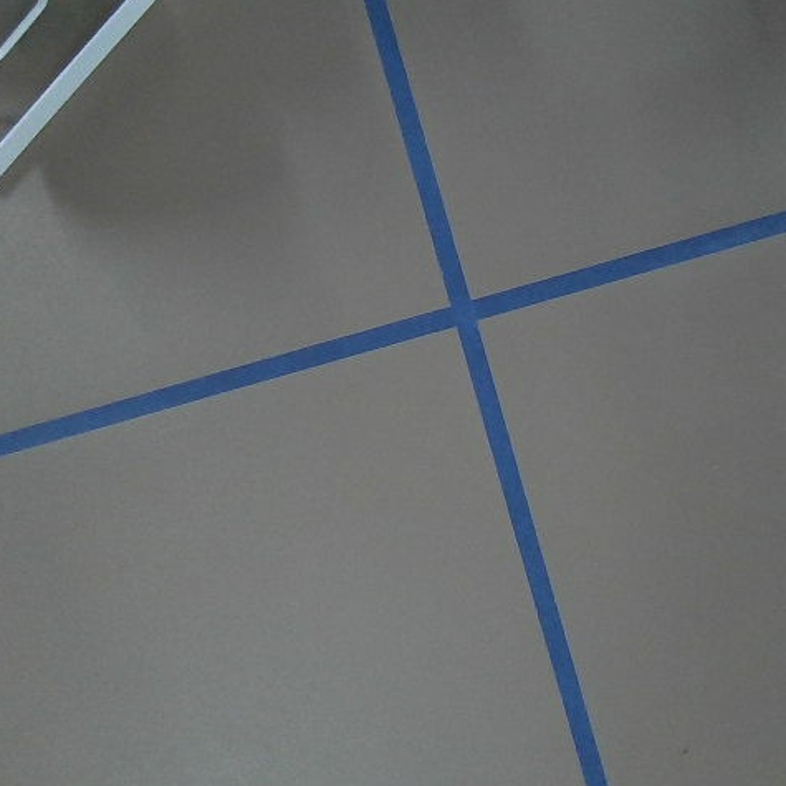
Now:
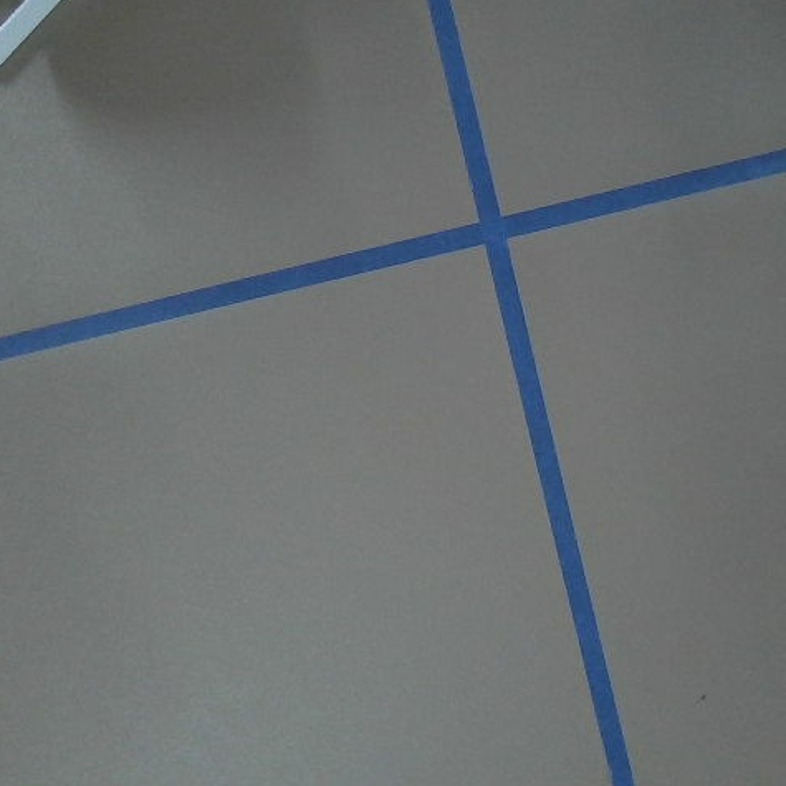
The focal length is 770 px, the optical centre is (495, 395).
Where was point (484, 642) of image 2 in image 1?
[472, 708]
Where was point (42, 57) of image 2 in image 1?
[36, 169]
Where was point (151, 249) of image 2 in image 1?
[142, 344]
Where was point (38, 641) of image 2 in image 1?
[44, 723]
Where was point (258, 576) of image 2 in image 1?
[253, 652]
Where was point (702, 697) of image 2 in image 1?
[686, 753]
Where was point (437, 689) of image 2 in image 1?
[429, 755]
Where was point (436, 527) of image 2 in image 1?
[421, 597]
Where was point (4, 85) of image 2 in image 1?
[1, 197]
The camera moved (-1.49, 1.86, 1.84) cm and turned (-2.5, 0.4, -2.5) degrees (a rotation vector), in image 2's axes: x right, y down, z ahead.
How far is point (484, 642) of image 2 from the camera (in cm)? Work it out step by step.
In image 1: (472, 708)
Lens distortion: small
Without the rotation = (472, 708) rotated by (2.5, -0.4, 2.5) degrees = (454, 668)
Shift in x = 454 - 484 = -30 px
Pixels from centre = 454 - 495 = -41 px
Depth = (focal length * move right - pixels from centre * move ahead) / shift = (770 * (-1.49) - (-41) * 1.84) / (-30) = (-1147.3 - (-75.44)) / (-30) = -1071.86 / (-30) = 35.7 cm
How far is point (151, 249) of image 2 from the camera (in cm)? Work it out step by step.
In image 1: (142, 344)
Lens distortion: small
Without the rotation = (142, 344) rotated by (2.5, -0.4, 2.5) degrees = (137, 294)
Shift in y = 294 - 249 = 45 px
Pixels from centre = 294 - 395 = -101 px
Depth = (focal length * move down - pixels from centre * move ahead) / shift = (770 * 1.86 - (-101) * 1.84) / 45 = (1432.2 - (-185.84)) / 45 = 1618.04 / 45 = 36.0 cm
